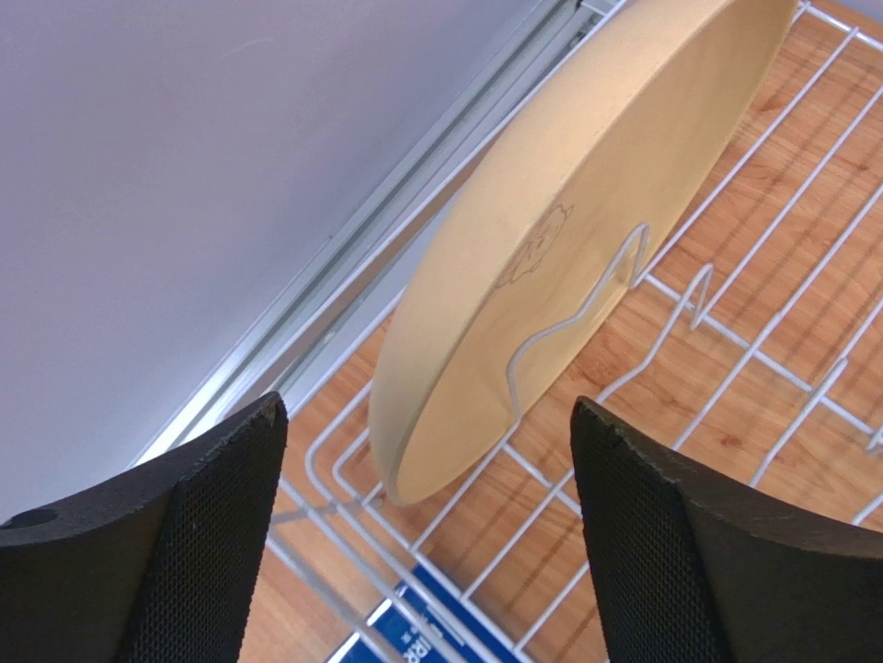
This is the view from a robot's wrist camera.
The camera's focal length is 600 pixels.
How far ahead of the fingertips, along the approach axis, is the tan plate at pixel (624, 86) (cm)? Don't use digits. -> Two centimetres.
What left-right shift would put the TCP in line with the tan plate at pixel (624, 86) (cm)? Don't use digits. -> Four centimetres to the right.
